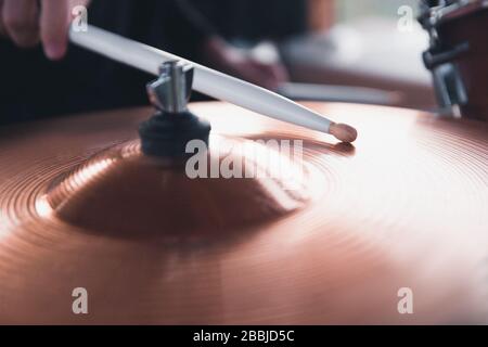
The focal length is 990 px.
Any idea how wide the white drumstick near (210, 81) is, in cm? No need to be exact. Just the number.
1
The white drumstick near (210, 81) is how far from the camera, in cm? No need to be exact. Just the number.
50
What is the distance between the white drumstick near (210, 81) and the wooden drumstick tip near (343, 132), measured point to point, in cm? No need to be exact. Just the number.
7
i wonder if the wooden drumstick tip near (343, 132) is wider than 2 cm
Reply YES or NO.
NO.
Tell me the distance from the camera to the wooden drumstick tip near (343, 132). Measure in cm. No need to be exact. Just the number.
50
